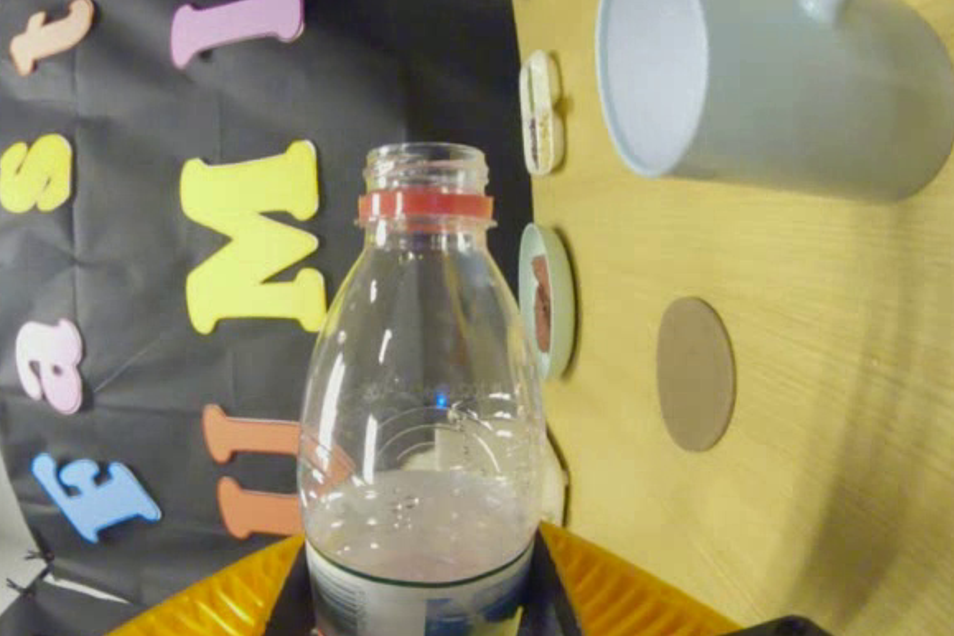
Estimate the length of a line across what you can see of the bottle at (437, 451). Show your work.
Actual size ≈ 5.1 cm
Endpoints: (299, 451), (546, 451)
Size in pixels = 546 - 299 = 247 px
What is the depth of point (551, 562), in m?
0.11
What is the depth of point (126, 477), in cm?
110.4
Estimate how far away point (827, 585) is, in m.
0.14
